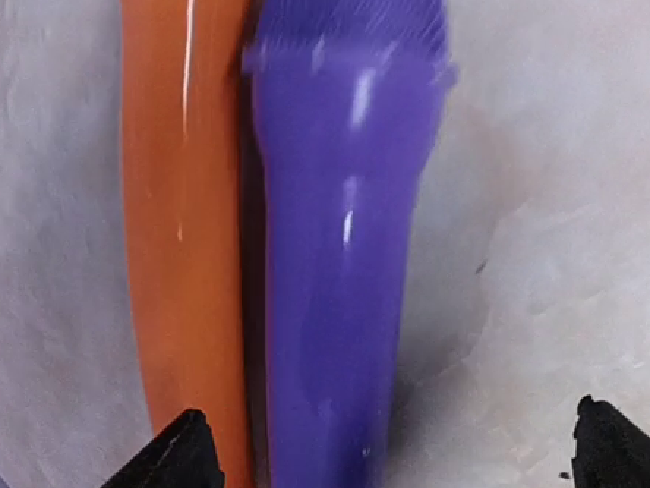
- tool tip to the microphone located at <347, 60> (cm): 7
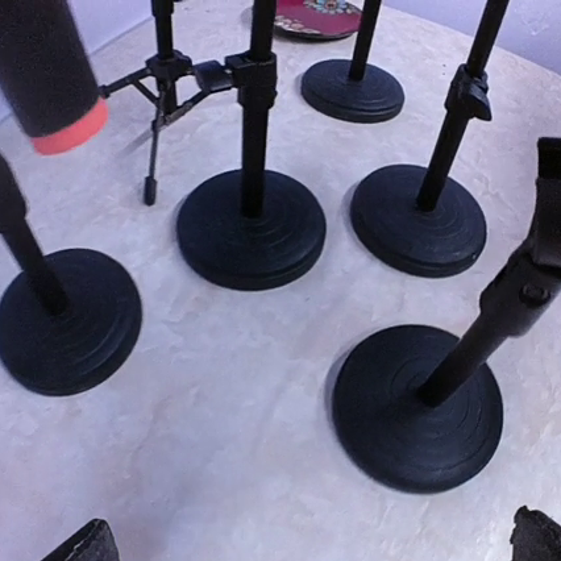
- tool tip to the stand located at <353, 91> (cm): 45
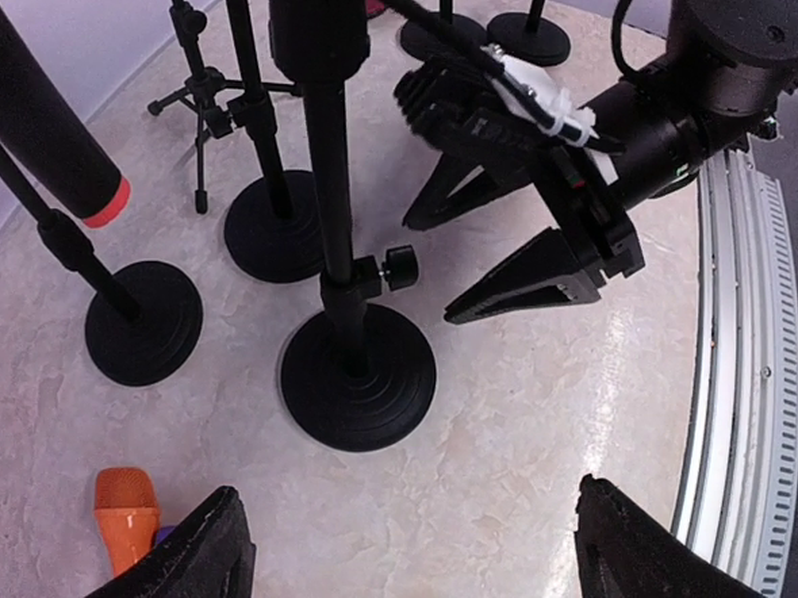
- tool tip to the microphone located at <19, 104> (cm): 20
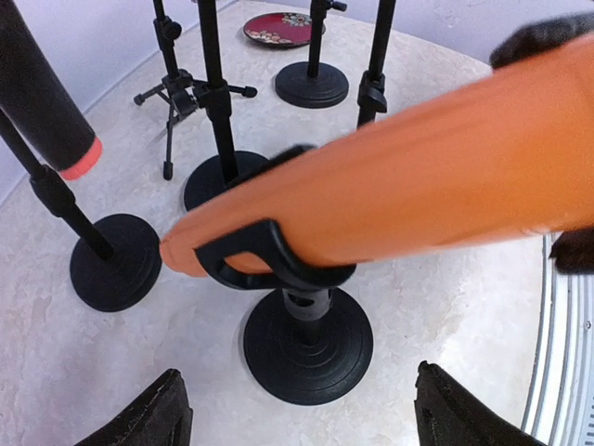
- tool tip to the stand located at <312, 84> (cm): 44
